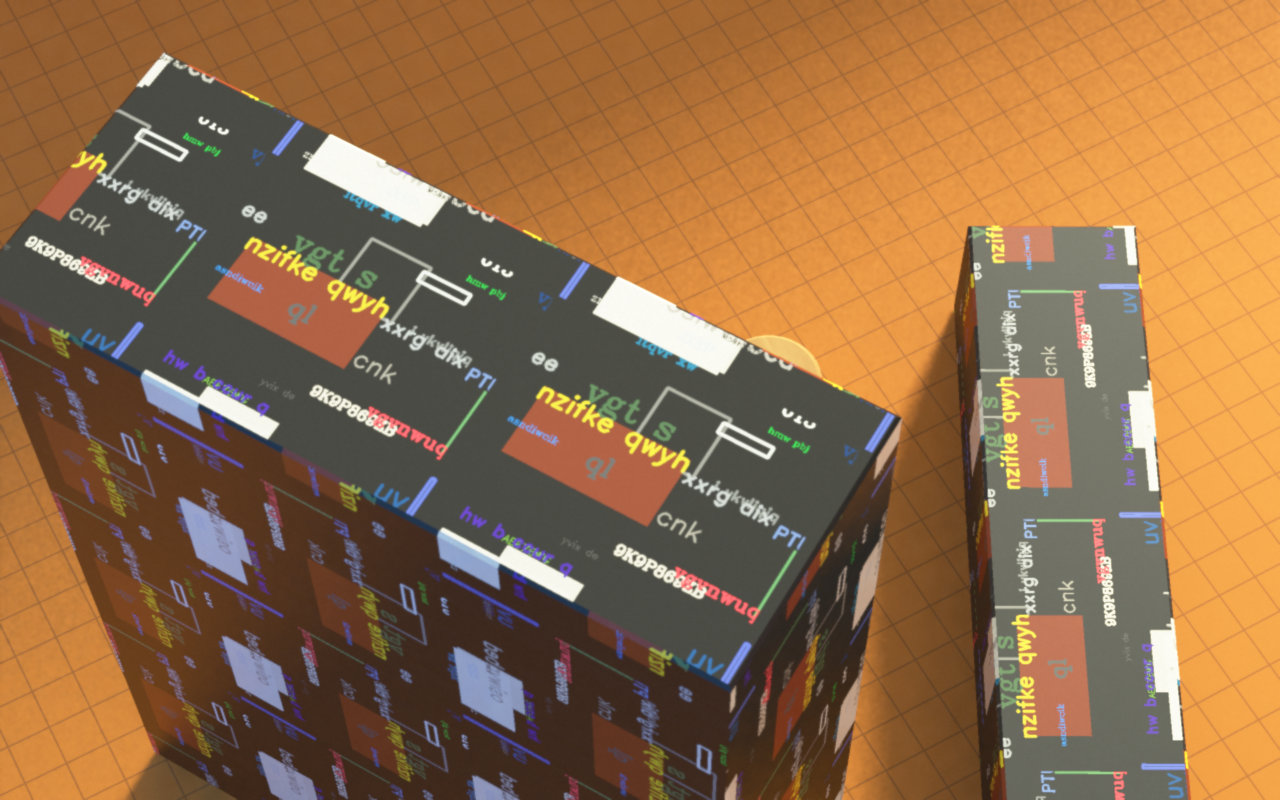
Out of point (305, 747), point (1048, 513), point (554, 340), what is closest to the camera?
point (554, 340)

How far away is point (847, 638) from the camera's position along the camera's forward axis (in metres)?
0.53

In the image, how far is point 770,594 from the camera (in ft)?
1.49

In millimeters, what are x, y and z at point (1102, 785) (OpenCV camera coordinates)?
(103, 86, 620)

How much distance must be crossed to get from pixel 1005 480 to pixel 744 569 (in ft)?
0.70

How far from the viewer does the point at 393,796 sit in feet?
1.94

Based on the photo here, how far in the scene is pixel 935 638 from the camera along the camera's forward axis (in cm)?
68.1

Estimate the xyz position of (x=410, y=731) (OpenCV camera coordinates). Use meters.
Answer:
(-0.045, 0.065, 0.550)

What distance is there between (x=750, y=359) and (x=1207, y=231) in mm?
296

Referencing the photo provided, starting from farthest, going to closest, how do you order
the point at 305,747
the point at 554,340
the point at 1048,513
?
the point at 1048,513
the point at 305,747
the point at 554,340

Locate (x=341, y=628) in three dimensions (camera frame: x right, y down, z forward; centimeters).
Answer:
(-5.6, 4.3, 52.3)

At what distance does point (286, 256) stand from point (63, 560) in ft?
0.75

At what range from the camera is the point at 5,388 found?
2.353ft

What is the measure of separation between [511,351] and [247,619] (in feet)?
0.34

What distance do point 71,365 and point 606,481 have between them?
0.10 meters

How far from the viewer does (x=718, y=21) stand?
775 millimetres

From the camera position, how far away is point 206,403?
18.62 inches

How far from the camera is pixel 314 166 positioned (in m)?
0.50

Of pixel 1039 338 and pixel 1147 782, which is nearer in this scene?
pixel 1147 782

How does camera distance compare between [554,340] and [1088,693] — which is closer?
[554,340]

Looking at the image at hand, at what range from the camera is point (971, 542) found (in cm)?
68.4

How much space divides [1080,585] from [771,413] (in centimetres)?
19.4
